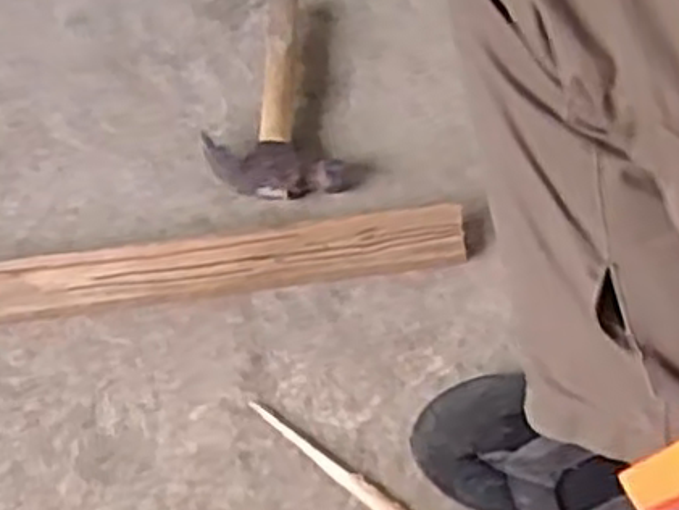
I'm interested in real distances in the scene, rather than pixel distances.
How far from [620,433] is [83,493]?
386 millimetres

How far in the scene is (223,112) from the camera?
92.2cm

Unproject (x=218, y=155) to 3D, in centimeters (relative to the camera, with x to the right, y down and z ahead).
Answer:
(-10.7, -8.7, 87.3)

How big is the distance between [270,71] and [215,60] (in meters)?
0.08

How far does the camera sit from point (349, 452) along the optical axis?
78.0 centimetres

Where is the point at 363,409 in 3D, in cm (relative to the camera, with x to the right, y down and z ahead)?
(1.7, 12.0, 79.7)

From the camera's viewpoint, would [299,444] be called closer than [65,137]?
Yes

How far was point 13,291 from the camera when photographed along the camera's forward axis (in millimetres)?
792

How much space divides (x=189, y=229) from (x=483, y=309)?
25.6 centimetres

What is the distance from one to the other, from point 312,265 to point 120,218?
0.575ft

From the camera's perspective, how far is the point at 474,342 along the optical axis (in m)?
0.83

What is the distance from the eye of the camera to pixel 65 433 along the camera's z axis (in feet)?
2.53

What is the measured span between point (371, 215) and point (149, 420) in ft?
0.80

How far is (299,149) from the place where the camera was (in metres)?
0.91

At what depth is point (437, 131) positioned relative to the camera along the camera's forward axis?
3.019 ft

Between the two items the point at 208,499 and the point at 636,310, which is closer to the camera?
the point at 636,310

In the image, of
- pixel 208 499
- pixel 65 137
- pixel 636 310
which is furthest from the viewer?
pixel 65 137

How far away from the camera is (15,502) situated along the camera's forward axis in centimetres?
74.1

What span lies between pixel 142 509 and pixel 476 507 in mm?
244

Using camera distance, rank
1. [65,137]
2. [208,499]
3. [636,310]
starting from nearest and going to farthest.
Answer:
[636,310] < [208,499] < [65,137]

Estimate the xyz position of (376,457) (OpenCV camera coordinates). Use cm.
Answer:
(2.7, 15.3, 77.9)

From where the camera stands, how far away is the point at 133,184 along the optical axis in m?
0.87
